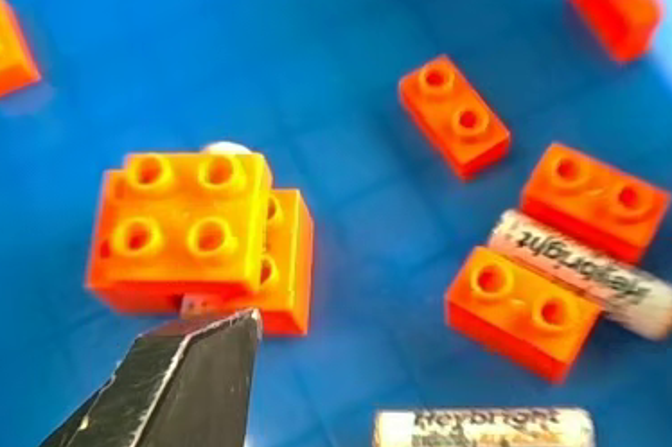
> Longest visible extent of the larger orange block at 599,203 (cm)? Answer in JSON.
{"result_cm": 3.2}
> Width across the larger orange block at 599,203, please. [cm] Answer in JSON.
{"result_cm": 1.9}
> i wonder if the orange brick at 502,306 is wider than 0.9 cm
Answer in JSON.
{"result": true}
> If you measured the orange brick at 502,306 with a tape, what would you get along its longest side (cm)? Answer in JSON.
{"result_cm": 3.2}
